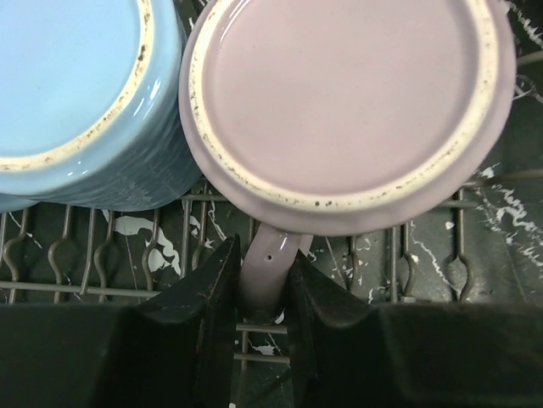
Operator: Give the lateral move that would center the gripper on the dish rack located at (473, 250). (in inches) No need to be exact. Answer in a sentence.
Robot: The arm's lateral step to align the jaws with the dish rack located at (473, 250) is 5 inches right.
